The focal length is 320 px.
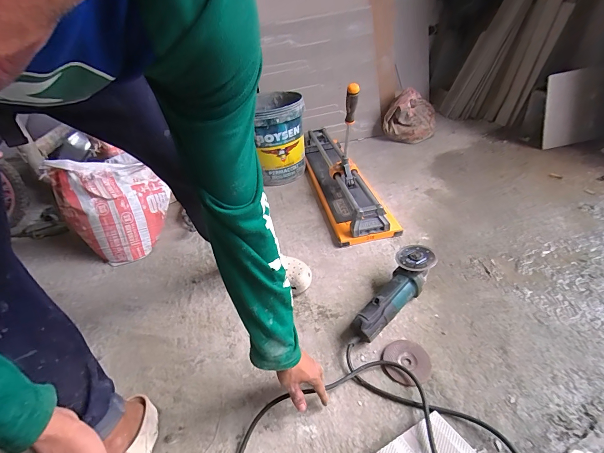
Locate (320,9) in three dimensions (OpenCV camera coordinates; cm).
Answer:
(8.5, -100.3, 146.0)

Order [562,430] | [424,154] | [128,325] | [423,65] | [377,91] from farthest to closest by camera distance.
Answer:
1. [423,65]
2. [377,91]
3. [424,154]
4. [128,325]
5. [562,430]

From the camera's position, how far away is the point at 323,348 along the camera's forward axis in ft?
2.380

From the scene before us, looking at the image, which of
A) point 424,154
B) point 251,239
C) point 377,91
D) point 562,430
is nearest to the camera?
point 251,239

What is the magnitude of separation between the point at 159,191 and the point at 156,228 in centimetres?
13.1

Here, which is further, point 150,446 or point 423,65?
point 423,65

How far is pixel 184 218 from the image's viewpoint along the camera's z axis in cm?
117.4

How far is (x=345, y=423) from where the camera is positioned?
596 millimetres

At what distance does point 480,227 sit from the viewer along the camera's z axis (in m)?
1.010

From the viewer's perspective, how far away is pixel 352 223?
0.977 m

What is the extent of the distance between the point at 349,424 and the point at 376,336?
200 mm

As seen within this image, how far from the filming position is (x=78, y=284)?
39.06 inches

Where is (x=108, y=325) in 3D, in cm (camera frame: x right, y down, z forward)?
(-51.7, 26.6, 84.6)

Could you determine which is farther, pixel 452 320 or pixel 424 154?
pixel 424 154

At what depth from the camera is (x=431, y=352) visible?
27.16 inches

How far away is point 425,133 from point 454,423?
1.274 metres

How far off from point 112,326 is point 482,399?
2.907 feet

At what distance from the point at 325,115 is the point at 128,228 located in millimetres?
1037

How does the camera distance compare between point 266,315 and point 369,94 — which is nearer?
point 266,315

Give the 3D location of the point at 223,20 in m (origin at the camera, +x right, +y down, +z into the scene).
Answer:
(-0.057, -0.151, 0.231)

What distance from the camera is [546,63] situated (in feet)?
4.033

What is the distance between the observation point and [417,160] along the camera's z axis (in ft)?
4.436

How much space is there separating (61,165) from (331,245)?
0.829m
